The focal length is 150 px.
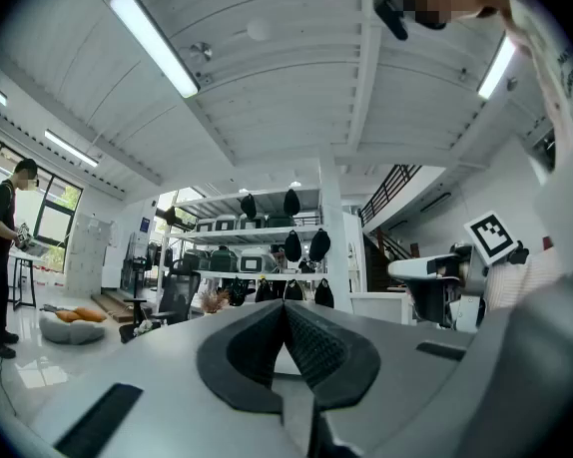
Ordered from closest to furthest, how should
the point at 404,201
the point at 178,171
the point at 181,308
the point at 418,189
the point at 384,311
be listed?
the point at 384,311 < the point at 181,308 < the point at 178,171 < the point at 418,189 < the point at 404,201

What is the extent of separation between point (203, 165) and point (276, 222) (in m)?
2.012

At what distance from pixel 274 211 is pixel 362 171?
3842mm

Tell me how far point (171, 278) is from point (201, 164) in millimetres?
2098

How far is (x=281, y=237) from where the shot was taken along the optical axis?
177.8 cm

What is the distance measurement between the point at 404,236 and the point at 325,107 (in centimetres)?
541.0

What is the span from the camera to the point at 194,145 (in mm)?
1976

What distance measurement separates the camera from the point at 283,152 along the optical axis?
2.273m

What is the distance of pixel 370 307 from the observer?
929 mm

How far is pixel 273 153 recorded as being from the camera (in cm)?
231.0

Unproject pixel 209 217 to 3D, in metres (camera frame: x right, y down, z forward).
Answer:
(-1.243, -0.194, 2.250)

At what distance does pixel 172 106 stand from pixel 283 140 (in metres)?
1.602

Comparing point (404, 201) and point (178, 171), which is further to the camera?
point (404, 201)

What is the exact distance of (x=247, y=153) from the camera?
7.609 ft

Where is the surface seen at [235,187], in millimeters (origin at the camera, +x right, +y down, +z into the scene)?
(-1641, -1352, 4579)

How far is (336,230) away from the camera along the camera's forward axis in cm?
167.4

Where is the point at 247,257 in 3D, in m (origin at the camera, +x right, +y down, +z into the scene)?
(-0.388, 0.287, 1.442)

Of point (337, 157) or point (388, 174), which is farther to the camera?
point (388, 174)

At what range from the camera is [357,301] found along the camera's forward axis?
3.272ft

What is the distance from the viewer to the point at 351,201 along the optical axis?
224.01 inches

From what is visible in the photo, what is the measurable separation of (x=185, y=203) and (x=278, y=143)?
63.45 inches

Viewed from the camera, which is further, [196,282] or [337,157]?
[337,157]

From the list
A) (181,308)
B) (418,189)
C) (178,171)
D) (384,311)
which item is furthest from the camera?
(418,189)
